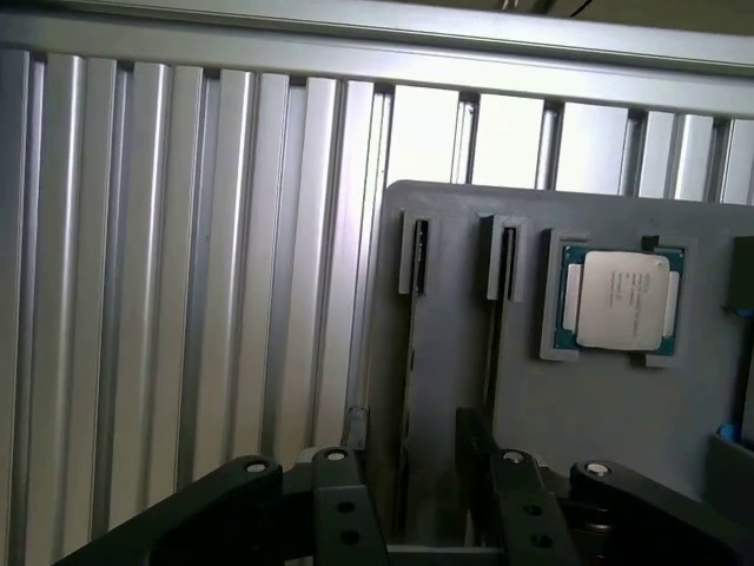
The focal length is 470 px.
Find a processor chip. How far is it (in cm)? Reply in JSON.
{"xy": [624, 283], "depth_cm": 19.8}
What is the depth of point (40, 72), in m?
0.215
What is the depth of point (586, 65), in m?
0.216
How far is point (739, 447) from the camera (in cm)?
20.1
